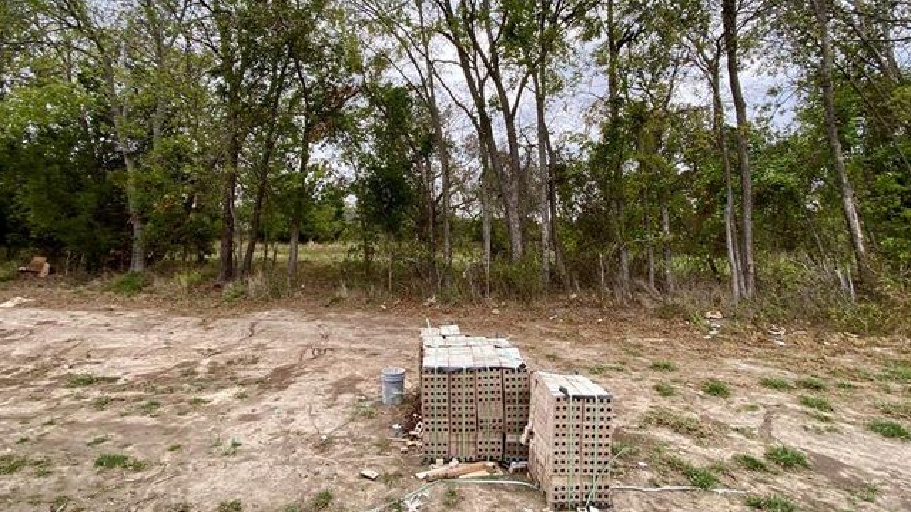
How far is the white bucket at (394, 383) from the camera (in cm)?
428.9
